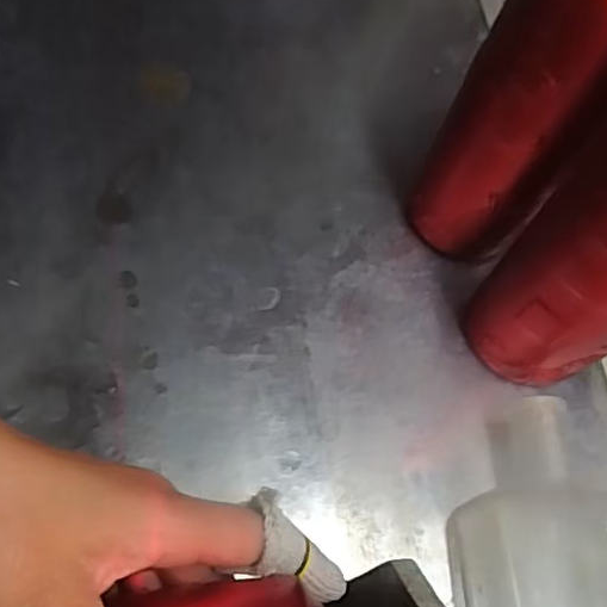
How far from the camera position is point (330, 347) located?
0.415 meters

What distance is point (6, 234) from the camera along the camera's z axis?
1.323 ft

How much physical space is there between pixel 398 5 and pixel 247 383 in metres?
0.393

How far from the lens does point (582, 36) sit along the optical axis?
351 millimetres

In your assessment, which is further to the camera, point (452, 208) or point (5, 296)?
point (452, 208)

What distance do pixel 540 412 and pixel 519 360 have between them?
4.3 centimetres

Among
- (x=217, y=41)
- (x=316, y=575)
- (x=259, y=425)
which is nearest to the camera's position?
(x=316, y=575)

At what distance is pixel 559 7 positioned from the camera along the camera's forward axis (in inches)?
13.86

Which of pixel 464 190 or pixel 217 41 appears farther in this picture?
pixel 217 41

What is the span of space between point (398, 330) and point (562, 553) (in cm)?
16.0

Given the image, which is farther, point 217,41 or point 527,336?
point 217,41

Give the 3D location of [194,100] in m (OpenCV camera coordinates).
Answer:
(-0.083, -0.145, 0.506)

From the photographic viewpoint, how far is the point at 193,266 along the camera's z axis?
0.419 m

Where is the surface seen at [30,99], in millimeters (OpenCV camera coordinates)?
(-194, -142, 469)

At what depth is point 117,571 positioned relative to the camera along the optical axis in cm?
19.8

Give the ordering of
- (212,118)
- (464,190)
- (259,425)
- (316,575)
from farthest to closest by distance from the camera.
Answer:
1. (212,118)
2. (464,190)
3. (259,425)
4. (316,575)

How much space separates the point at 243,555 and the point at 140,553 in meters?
0.041

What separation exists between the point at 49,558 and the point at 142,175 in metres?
0.312

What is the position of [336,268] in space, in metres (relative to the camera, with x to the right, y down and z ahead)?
(0.018, -0.020, 0.447)

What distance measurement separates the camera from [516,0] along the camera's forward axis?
0.380 m

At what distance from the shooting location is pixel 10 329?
0.369 metres

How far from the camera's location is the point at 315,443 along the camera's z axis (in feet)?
1.240

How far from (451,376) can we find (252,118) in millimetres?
233
